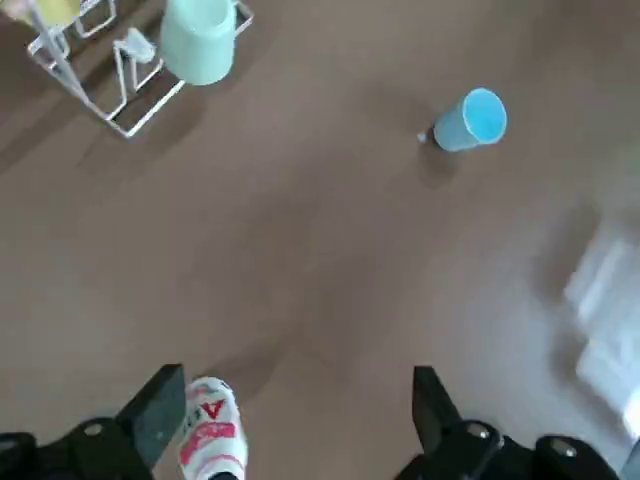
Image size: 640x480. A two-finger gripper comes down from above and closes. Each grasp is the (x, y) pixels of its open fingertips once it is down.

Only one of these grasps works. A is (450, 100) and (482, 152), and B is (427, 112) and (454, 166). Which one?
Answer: A

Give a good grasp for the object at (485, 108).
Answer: [[460, 92], [483, 150]]

